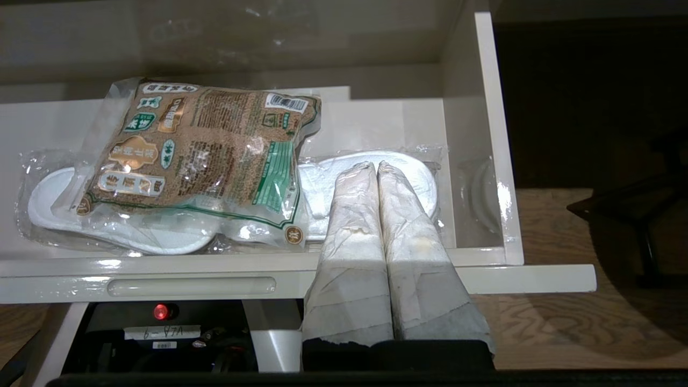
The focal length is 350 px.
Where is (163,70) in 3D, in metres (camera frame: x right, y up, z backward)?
(-0.269, 0.186, -0.504)

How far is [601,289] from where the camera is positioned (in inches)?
33.17

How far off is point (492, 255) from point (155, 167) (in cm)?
40.1

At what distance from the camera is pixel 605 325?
0.821 metres

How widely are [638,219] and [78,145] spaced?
1.155 metres

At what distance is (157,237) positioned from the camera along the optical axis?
1.368ft

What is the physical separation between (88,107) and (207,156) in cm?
22.8

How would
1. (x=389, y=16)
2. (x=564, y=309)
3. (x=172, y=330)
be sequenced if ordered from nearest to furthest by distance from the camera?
(x=389, y=16)
(x=172, y=330)
(x=564, y=309)

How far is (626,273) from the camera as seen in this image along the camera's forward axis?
2.742 feet

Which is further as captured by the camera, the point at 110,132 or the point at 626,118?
the point at 626,118

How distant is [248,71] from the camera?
51.5cm

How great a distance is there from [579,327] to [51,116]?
3.690 ft

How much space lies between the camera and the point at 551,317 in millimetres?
822

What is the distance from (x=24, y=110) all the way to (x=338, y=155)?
0.461 metres

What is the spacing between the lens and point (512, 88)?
0.915 meters

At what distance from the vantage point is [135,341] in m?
0.574

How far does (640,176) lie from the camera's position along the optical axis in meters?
0.864

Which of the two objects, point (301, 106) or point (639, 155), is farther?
point (639, 155)

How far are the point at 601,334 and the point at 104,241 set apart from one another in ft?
3.396

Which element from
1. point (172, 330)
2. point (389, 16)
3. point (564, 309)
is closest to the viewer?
point (389, 16)

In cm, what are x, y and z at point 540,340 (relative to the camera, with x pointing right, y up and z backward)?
(46.5, -34.3, -81.5)

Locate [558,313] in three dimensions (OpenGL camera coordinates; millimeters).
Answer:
(514, -282, -824)

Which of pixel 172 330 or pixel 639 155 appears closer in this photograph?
pixel 172 330
